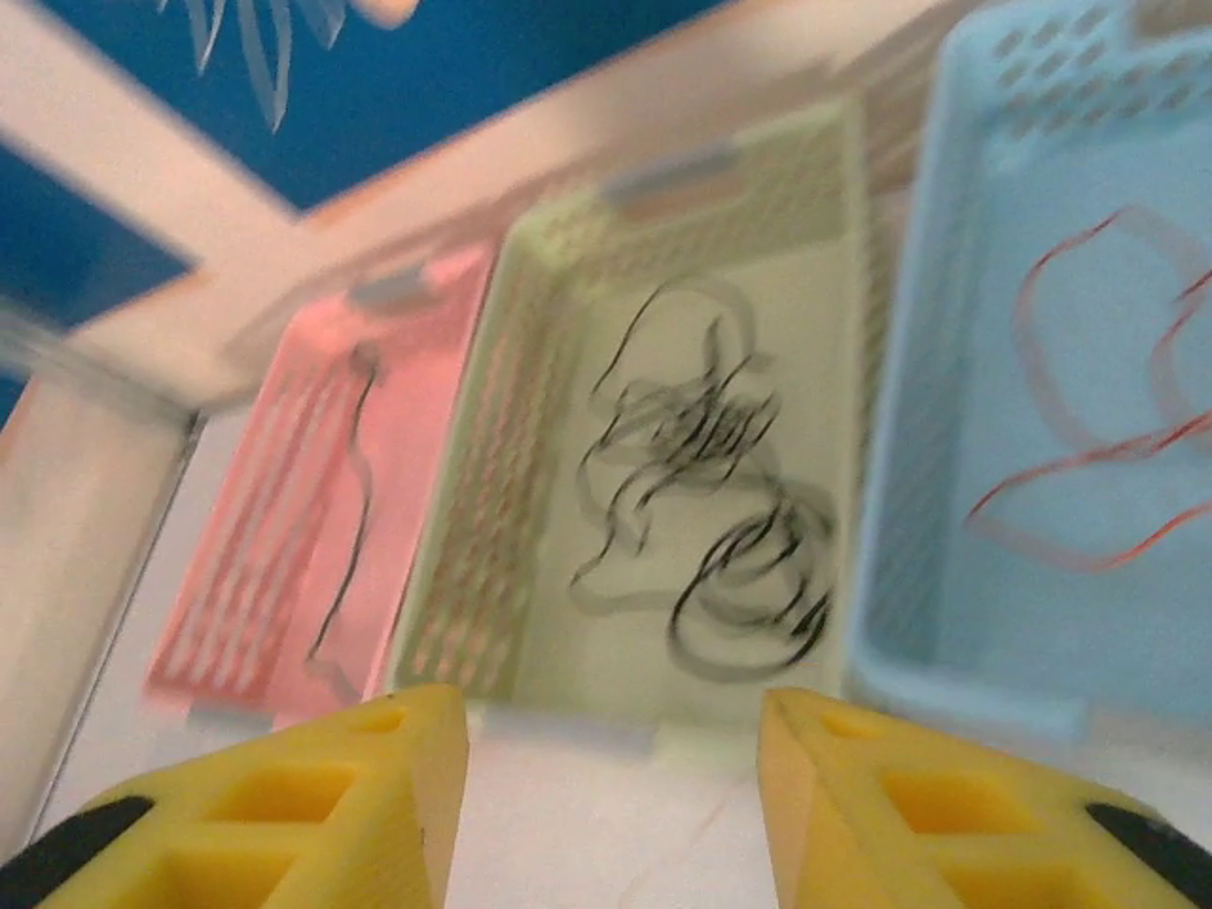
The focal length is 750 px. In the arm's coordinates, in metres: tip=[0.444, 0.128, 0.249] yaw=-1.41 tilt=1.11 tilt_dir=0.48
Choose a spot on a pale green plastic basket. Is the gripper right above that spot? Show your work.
Pale green plastic basket: at (474, 550)
Where the gripper would land: (956, 841)
Offset right in the image ≈ -0.197 m
Offset up in the image ≈ 0.139 m
Image right, in the arm's axes = (cos(yaw), sin(yaw)) = (cos(-1.41), sin(-1.41)) = (0.160, -0.987)
Image up, in the arm's axes = (-sin(yaw), cos(yaw)) = (0.987, 0.160)
Move = offset right × image right + offset up × image up = -0.197 × (0.160, -0.987) + 0.139 × (0.987, 0.160) = (0.106, 0.217) m
New position = tip + move = (0.444, 0.128) + (0.106, 0.217) = (0.550, 0.345) m
Length of the move = √(0.106² + 0.217²) = 0.242 m
Lined up (within 0.02 m)? 0.242 ≥ 0.02, so no
